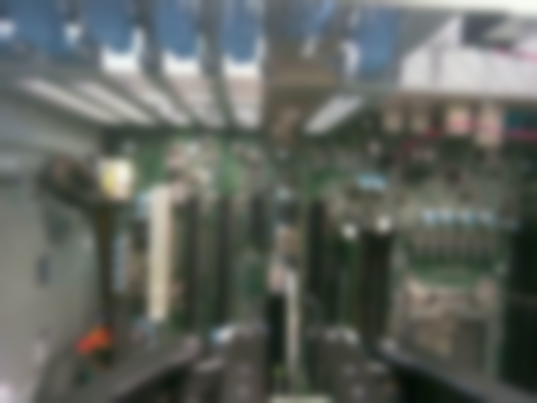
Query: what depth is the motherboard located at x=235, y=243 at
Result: Approximately 22.3 cm.
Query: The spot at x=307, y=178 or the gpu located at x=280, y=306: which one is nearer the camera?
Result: The gpu located at x=280, y=306.
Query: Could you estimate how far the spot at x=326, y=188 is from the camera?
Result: Approximately 22.3 cm.
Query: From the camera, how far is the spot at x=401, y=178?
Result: Approximately 22.4 cm.
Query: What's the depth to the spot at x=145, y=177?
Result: Approximately 21.8 cm.
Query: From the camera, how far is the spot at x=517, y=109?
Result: Approximately 20.1 cm.
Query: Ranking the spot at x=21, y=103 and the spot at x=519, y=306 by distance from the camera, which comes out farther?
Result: The spot at x=519, y=306.
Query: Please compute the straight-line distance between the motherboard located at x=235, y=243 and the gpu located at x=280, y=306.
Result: Approximately 10.6 cm.
